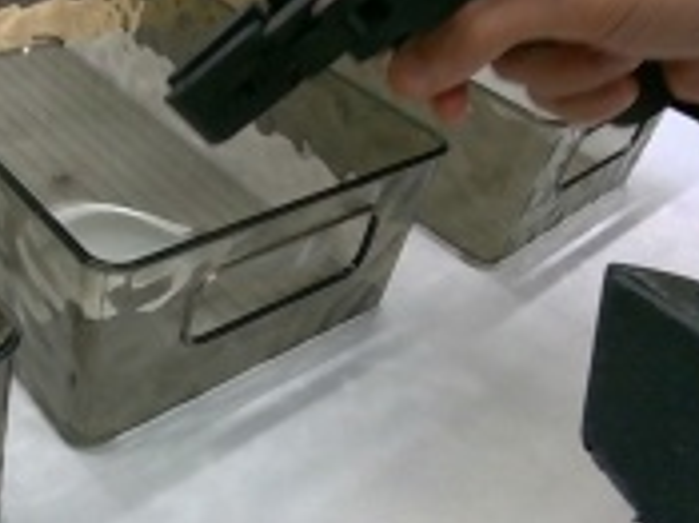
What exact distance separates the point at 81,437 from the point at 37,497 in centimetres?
2.3

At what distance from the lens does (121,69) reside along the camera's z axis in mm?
439

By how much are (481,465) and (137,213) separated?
170 mm

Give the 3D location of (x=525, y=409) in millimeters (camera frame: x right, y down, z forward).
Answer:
(63, 55, 338)

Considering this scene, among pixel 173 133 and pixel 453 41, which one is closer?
pixel 453 41

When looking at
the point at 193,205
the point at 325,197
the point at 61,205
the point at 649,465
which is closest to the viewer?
the point at 649,465

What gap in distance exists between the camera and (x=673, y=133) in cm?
58.1

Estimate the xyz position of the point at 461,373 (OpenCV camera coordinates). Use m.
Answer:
(0.041, 0.043, 0.344)

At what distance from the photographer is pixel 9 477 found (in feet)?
0.813

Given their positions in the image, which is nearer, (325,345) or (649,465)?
(649,465)

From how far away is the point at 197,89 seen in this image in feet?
0.876

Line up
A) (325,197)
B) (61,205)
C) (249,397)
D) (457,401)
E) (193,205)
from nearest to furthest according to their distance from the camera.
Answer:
1. (325,197)
2. (249,397)
3. (457,401)
4. (61,205)
5. (193,205)

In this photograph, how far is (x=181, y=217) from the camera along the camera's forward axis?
1.213ft

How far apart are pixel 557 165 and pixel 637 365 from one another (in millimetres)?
304

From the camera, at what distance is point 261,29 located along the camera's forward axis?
0.259 metres

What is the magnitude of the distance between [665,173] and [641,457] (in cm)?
47.0

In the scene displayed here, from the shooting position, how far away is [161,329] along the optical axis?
25.0 centimetres

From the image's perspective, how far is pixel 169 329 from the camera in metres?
0.254

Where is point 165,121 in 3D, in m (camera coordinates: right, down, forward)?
(-0.093, -0.070, 0.427)

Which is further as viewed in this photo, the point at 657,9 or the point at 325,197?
the point at 325,197

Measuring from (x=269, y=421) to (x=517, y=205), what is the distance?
6.01 inches

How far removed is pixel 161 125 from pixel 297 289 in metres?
0.162

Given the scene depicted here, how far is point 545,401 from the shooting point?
34.4 centimetres
